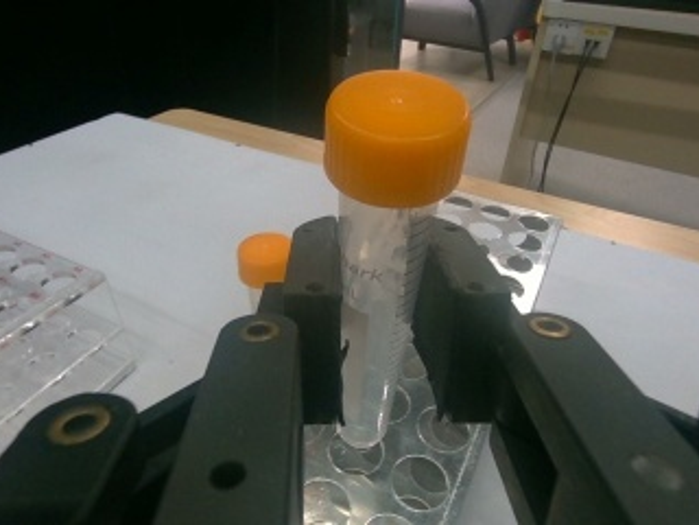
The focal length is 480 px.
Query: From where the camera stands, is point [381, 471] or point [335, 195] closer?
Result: Looks like point [381, 471].
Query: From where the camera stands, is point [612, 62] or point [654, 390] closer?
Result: Looks like point [654, 390].
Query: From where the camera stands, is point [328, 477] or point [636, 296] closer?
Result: Looks like point [328, 477].
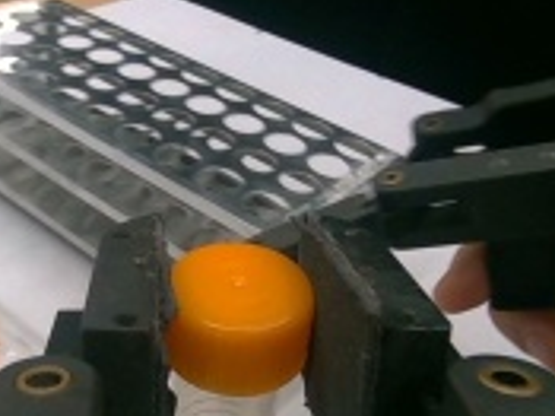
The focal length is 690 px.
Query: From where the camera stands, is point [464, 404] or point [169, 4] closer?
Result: Looks like point [464, 404].
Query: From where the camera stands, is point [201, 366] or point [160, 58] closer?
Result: Looks like point [201, 366].
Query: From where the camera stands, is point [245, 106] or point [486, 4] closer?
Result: Looks like point [245, 106].
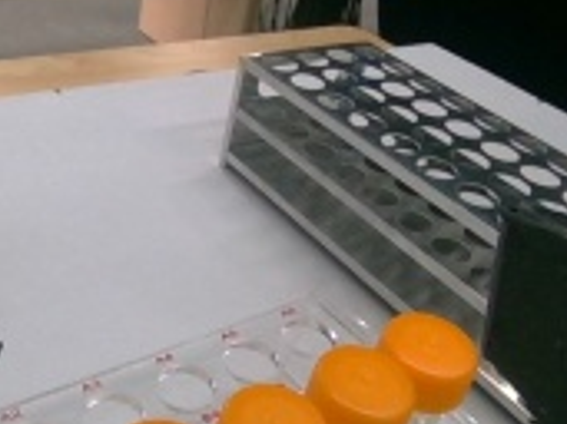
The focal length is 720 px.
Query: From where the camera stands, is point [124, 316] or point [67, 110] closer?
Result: Looks like point [124, 316].
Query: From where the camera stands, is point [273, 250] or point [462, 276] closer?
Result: Looks like point [462, 276].
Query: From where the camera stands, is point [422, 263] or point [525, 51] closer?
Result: Looks like point [422, 263].
